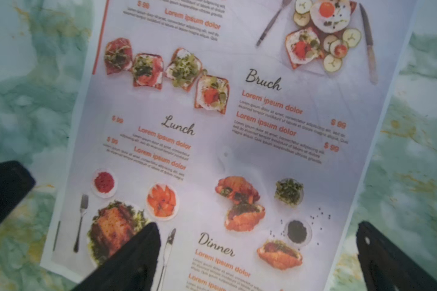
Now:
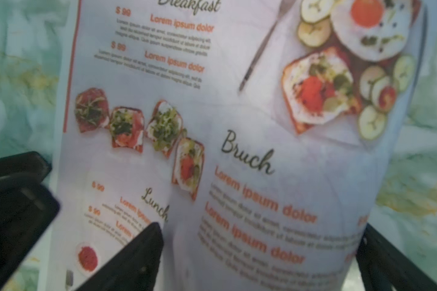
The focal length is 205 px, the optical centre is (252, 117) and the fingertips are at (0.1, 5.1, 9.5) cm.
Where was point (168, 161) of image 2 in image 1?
[189, 93]
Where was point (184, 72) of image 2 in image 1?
[201, 28]
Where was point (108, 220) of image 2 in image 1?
[125, 147]
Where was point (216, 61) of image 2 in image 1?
[231, 23]
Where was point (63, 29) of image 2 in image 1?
out of view
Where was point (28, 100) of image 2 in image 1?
[58, 47]
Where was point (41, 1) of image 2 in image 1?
out of view
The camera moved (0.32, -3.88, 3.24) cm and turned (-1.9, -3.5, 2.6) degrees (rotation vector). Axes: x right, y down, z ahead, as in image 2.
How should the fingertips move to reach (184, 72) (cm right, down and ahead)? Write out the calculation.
Same point in image 1: (201, 28)
Lens distortion: small
Corrected for the turn = (201, 28) rotated by (1.9, 3.5, -2.6) degrees = (209, 23)
Shift in y = 23 − 72 = -49 px
Pixels from centre = 23 − 117 = -94 px
Depth = (focal length × move down − pixels from centre × move ahead) / shift = (205 × (-3.88) − (-94) × 3.24) / (-49) = (-795.4 − (-304.56)) / (-49) = -490.84 / (-49) = 10.0 cm
Right of the camera = (x − centre x) × depth / focal length = (184 − 252) × 10.0 / 205 = -3.3 cm
Down from the camera = (y − centre y) × depth / focal length = (72 − 117) × 10.0 / 205 = -2.2 cm
Offset = (right, down, depth) − fingertips = (-3.3, -2.2, 10.0) − (0.1, 5.1, 9.5) = (-3.4, -7.3, 0.5) cm
Between the fingers? no
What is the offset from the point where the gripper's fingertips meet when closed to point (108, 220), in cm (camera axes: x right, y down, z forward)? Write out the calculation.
Same point in image 1: (125, 147)
Lens distortion: small
Corrected for the turn = (125, 147) rotated by (1.9, 3.5, -2.6) degrees = (144, 144)
Shift in y = 144 − 220 = -76 px
Pixels from centre = 144 − 117 = 27 px
Depth = (focal length × move down − pixels from centre × move ahead) / shift = (205 × (-3.88) − 27 × 3.24) / (-76) = (-795.4 − 87.48) / (-76) = -882.88 / (-76) = 11.6 cm
Right of the camera ≈ -8.2 cm
Down from the camera ≈ 5.5 cm
Offset = (right, down, depth) − fingertips = (-8.2, 5.5, 11.6) − (0.1, 5.1, 9.5) = (-8.3, 0.4, 2.1) cm
Between the fingers? no
